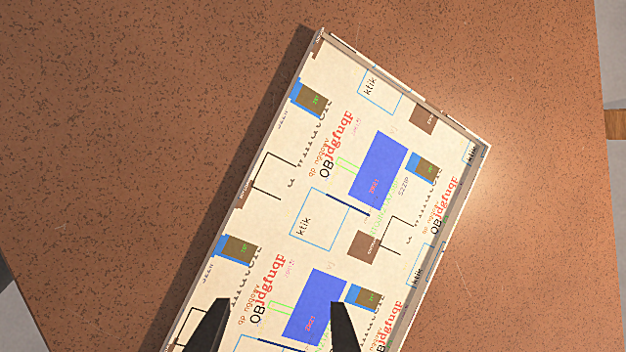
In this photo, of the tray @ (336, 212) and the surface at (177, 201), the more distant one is the tray @ (336, 212).
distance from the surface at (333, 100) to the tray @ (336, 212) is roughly 9 cm
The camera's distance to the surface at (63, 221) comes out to 22 cm.
